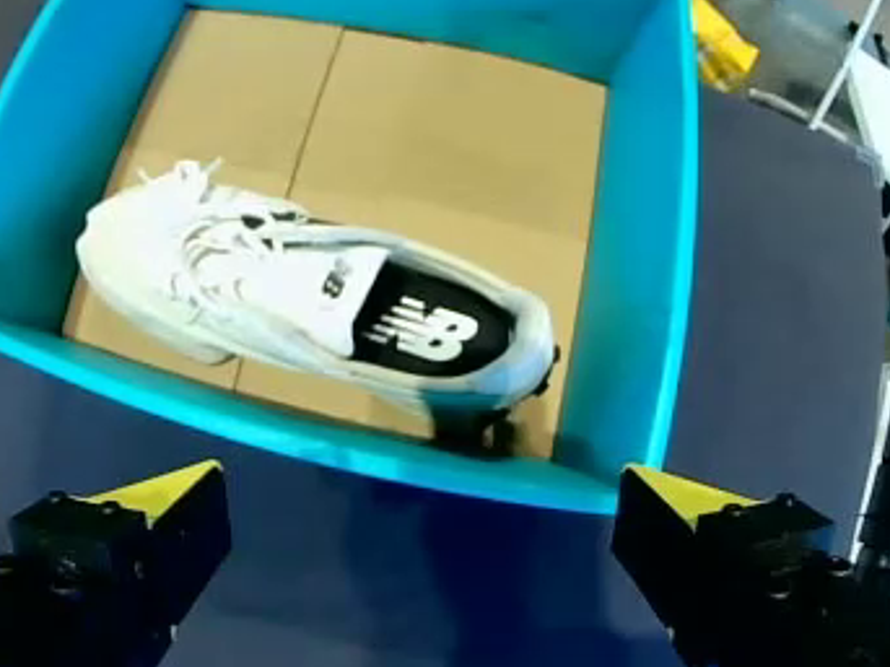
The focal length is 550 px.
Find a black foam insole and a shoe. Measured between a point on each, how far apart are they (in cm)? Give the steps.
Black foam insole: at (424, 325), depth ≈ 30.6 cm
Shoe: at (221, 271), depth ≈ 25.9 cm
Offset across the image ≈ 10.5 cm
Depth offset = 30.6 - 25.9 = 4.7 cm
Distance = √(offset across the image² + depth offset²) = √(10.5² + 4.7²) = 11.5 cm
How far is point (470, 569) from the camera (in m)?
0.32
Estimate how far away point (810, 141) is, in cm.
41.2
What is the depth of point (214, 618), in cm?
30.1
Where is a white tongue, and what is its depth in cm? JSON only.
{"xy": [315, 286], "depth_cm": 24.3}
